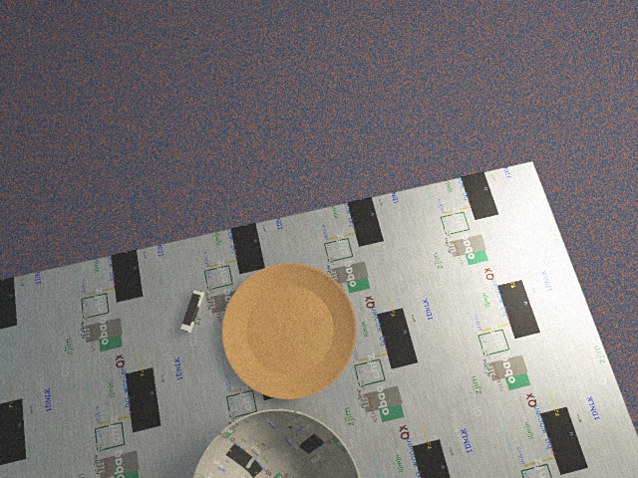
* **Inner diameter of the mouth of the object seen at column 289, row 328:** 16.9 cm
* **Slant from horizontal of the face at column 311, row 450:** 48°
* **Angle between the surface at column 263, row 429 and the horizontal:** 54°
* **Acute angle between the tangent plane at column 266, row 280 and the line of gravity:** 69°
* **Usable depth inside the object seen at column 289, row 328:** 1.1 cm
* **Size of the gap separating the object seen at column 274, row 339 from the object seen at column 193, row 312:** 3.7 cm
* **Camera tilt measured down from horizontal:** 75°
